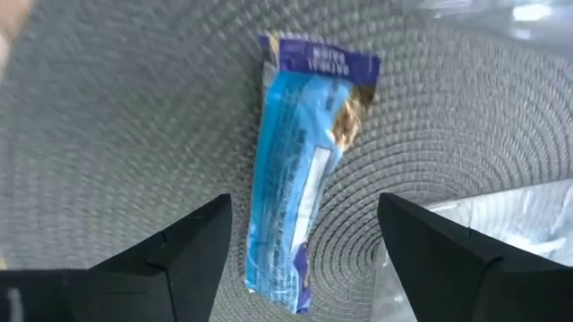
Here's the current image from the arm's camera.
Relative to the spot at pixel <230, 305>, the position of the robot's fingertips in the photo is higher.
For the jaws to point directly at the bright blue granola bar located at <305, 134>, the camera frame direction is up.
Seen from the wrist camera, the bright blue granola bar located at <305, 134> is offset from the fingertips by 3 millimeters to the left.
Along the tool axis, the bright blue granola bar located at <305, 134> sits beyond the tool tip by 8 millimeters.
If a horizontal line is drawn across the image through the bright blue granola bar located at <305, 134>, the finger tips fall below it.
